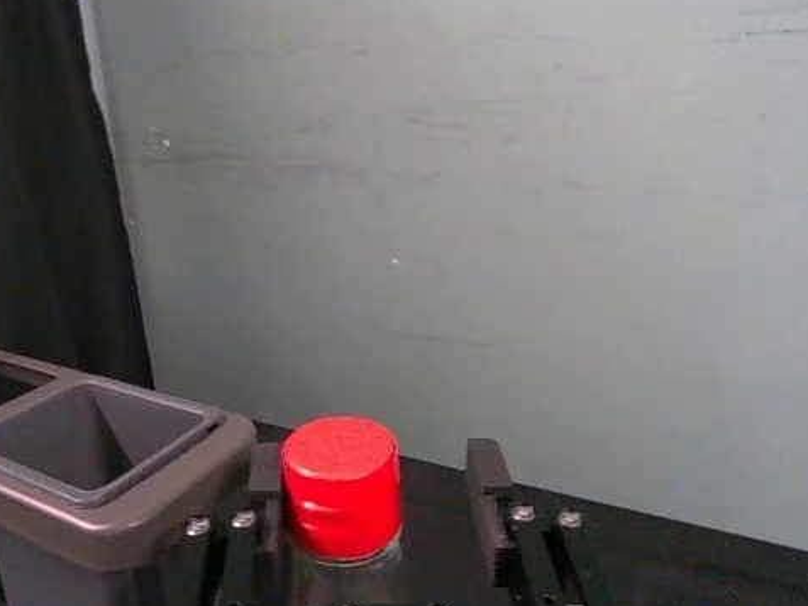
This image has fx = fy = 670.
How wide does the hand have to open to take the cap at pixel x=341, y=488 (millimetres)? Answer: About 29 mm.
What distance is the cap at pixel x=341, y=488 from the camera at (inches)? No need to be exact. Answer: About 6 in.
